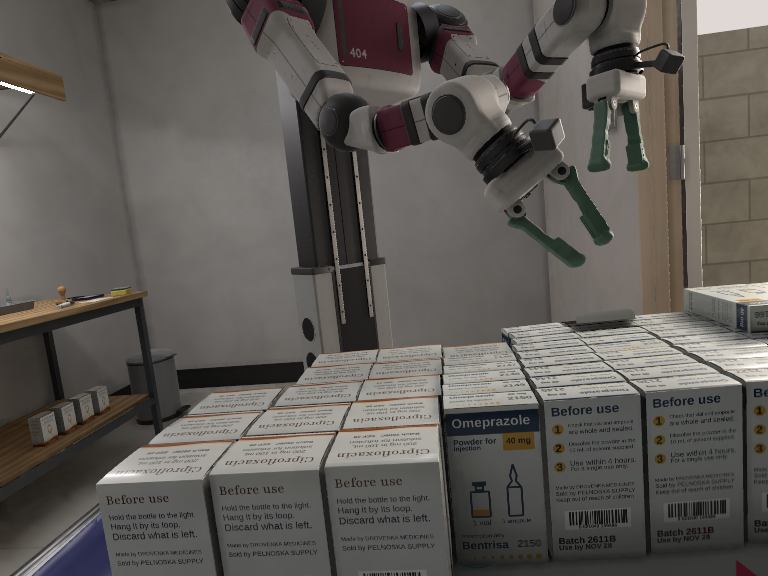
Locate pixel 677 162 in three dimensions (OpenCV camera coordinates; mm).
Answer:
(879, -376, 1458)

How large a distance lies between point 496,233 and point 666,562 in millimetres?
2691

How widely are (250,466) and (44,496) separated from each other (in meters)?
2.27

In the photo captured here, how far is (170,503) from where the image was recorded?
285 mm

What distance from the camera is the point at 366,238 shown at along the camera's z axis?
1148mm

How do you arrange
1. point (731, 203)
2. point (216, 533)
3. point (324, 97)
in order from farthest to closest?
point (731, 203)
point (324, 97)
point (216, 533)

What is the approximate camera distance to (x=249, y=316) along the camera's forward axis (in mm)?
3188

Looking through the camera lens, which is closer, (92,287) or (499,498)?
(499,498)

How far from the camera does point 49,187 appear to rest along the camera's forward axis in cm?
255.9

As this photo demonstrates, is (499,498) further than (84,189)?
No

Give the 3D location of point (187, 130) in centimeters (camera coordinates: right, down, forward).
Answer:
(-123.9, -99.3, 307.0)

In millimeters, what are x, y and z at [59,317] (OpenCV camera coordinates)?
(-1206, 110, 1808)

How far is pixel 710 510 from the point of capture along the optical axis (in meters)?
0.34

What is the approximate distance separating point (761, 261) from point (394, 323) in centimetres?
195.5

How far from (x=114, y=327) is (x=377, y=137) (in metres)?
2.84

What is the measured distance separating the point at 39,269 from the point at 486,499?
9.149ft

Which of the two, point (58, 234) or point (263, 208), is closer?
point (58, 234)

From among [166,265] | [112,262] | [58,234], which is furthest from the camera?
[166,265]

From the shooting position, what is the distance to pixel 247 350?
3221mm

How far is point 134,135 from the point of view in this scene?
122.62 inches

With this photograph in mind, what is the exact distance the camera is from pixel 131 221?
3196mm

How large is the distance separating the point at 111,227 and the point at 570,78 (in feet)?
8.88

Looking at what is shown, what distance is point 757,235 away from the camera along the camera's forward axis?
239.5 centimetres
